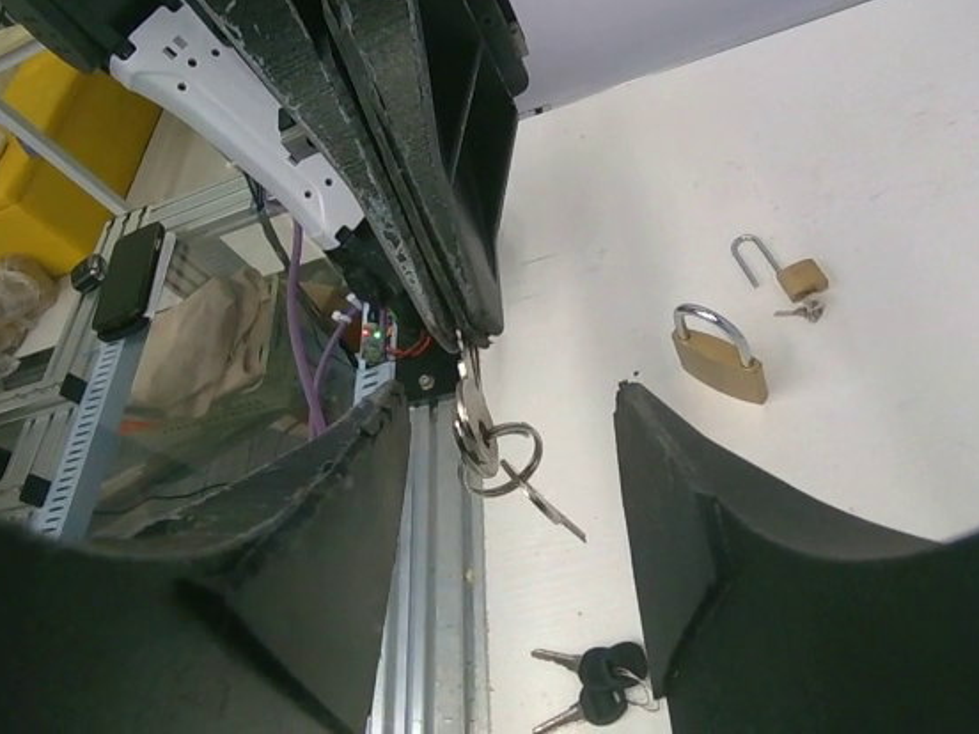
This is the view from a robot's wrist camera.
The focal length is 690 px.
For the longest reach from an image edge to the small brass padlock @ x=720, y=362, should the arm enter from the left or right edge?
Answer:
left
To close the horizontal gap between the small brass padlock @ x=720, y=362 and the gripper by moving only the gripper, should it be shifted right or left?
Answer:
right
